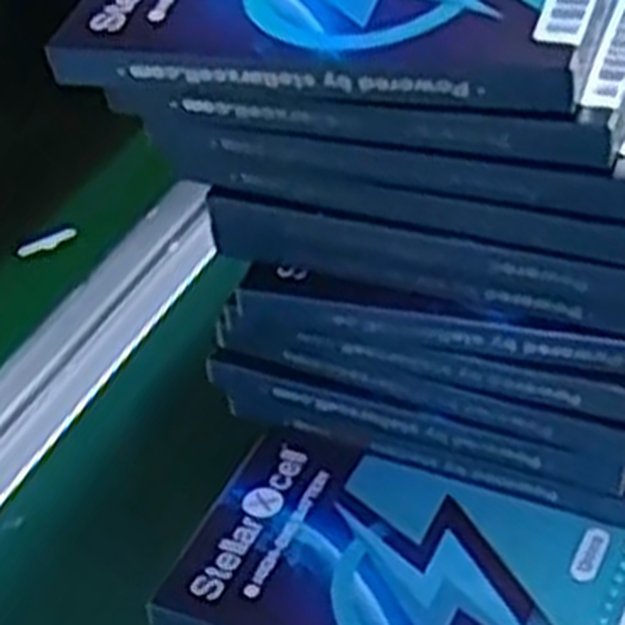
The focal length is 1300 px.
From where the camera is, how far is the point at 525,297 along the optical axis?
1.131 feet

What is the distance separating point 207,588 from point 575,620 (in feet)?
0.336

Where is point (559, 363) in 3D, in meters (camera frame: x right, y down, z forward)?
(0.067, 0.014, 0.349)

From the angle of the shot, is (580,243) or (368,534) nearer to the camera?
(580,243)

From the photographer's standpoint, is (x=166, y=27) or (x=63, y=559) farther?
(x=63, y=559)

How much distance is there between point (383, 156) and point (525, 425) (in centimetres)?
9.0

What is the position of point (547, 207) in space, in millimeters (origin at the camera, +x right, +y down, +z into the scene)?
(57, -25, 319)

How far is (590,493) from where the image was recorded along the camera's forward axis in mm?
369

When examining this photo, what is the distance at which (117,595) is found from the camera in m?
0.408

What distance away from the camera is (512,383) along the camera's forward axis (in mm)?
359

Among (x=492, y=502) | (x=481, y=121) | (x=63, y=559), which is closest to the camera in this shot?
(x=481, y=121)

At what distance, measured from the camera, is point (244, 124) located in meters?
0.337

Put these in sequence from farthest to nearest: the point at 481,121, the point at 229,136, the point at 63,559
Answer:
the point at 63,559
the point at 229,136
the point at 481,121

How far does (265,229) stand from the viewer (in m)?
0.365

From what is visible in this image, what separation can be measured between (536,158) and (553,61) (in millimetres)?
24

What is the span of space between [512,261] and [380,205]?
0.037 metres

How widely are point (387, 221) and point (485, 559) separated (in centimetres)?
10.0

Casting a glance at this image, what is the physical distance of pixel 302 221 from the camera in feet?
1.172

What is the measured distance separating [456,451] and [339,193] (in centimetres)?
8.9

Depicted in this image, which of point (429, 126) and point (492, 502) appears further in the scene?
point (492, 502)

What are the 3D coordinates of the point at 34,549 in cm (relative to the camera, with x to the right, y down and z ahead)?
(-9.3, 7.9, 43.0)

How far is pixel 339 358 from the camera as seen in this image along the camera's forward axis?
384 mm

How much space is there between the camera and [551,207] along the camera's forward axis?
0.319 meters
